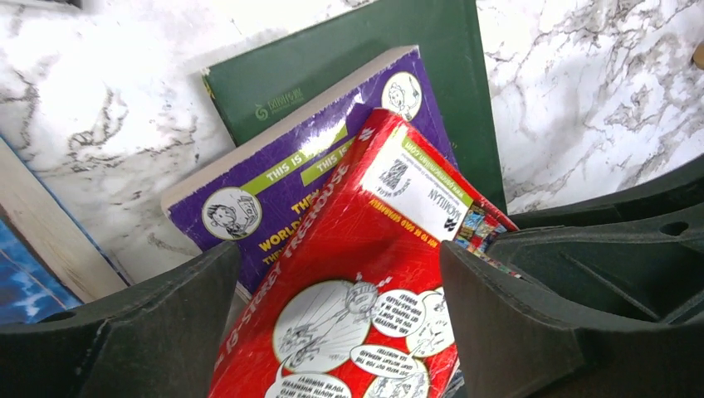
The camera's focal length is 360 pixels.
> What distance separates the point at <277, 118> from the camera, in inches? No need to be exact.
6 in.
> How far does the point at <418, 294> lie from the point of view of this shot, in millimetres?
182 mm.
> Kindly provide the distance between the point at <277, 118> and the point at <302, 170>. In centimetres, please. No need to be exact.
3 cm.
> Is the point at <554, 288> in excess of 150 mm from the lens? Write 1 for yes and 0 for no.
1
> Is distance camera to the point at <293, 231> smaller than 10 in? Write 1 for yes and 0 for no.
1
